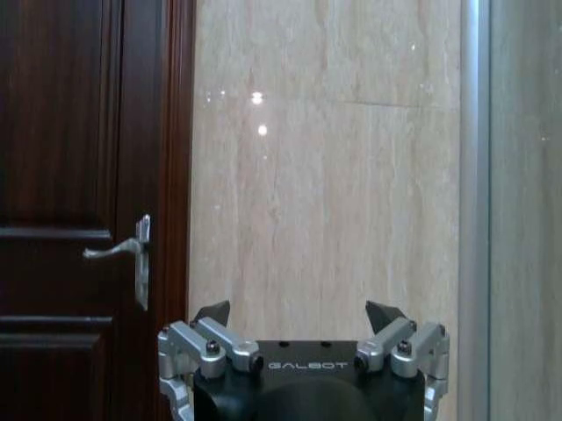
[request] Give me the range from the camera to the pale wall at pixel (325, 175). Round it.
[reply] About 0.54 meters
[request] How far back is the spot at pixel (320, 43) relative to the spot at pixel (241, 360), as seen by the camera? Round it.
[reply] About 0.41 meters
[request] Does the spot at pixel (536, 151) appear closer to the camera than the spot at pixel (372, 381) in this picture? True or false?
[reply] False
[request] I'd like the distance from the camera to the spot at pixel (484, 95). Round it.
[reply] About 0.51 meters
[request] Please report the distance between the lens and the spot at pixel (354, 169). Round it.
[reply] About 0.54 meters
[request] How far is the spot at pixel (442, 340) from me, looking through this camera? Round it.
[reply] About 0.15 meters
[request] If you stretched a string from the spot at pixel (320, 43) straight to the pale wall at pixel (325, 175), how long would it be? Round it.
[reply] About 0.19 meters
